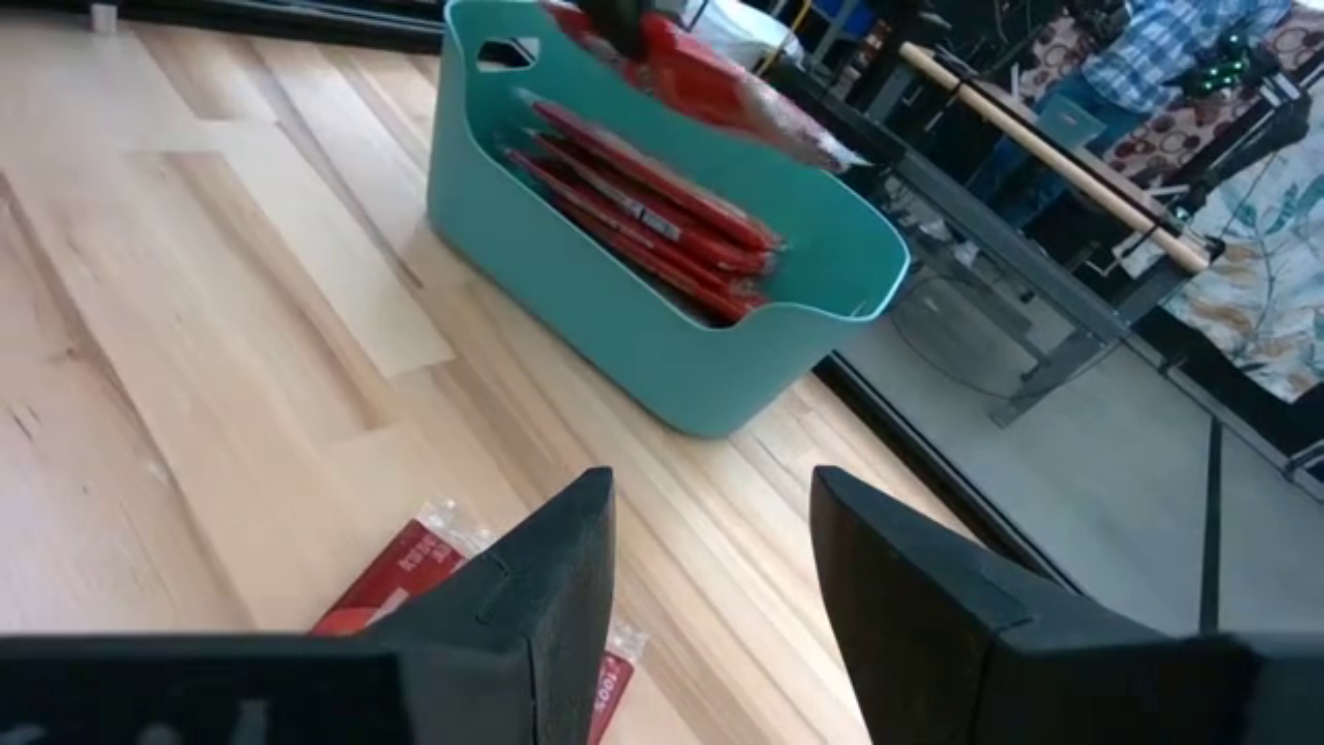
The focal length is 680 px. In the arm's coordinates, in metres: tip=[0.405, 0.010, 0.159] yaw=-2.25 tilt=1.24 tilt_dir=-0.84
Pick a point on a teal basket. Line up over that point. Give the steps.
Teal basket: pixel (706, 373)
Spot straight below the gripper: below the image
Gap right in the image ≈ 0.071 m
Gap up in the image ≈ 0.190 m
Image right, in the arm's axes = (cos(yaw), sin(yaw)) = (cos(-2.25), sin(-2.25)) = (-0.628, -0.778)
Image up, in the arm's axes = (-sin(yaw), cos(yaw)) = (0.778, -0.628)
Move = gap right · image right + gap up · image up = 0.071 · (-0.628, -0.778) + 0.190 · (0.778, -0.628) = (0.103, -0.175) m
Goal = tip + move = (0.405, 0.010) + (0.103, -0.175) = (0.508, -0.165) m
Length of the move = √(0.103² + (-0.175)²) = 0.203 m
Lined up already (within 0.02 m)? 0.203 ≥ 0.02, so no
